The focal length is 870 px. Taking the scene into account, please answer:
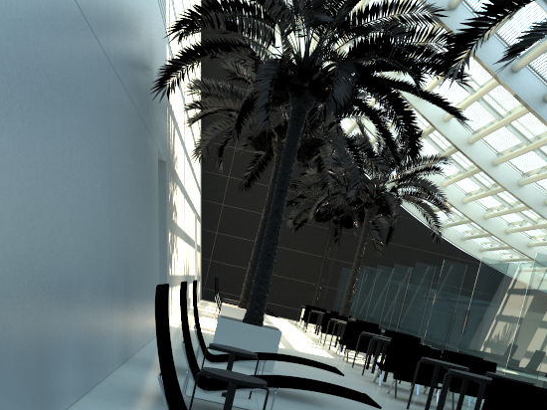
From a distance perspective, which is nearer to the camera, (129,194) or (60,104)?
(60,104)

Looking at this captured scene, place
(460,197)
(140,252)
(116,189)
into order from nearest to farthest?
(116,189) → (140,252) → (460,197)

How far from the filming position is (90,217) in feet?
26.1

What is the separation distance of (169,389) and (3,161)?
168cm

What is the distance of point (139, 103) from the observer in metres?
12.6

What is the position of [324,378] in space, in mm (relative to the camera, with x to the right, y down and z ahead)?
(853, 2824, 14077)

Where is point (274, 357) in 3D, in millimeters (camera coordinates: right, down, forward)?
(25, 1868, 10610)

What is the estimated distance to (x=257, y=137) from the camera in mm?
19462

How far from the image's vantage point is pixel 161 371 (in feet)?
16.9

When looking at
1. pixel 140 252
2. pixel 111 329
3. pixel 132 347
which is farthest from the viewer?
pixel 140 252

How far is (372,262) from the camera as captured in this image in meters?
38.6

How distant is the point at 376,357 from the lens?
17.6 m

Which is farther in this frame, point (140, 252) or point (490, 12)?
point (140, 252)

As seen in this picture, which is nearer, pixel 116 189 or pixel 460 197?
pixel 116 189

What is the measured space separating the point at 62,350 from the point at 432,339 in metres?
13.5

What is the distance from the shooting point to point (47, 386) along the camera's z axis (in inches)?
231

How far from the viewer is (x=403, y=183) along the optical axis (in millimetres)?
27430

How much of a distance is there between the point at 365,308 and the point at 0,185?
1025 inches

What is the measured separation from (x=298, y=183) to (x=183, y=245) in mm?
5608

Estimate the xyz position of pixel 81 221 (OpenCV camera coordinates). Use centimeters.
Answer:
(-165, 14, 747)

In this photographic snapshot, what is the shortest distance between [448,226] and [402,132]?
906 inches

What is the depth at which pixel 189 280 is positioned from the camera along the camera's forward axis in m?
27.0

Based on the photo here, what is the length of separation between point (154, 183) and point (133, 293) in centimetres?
378
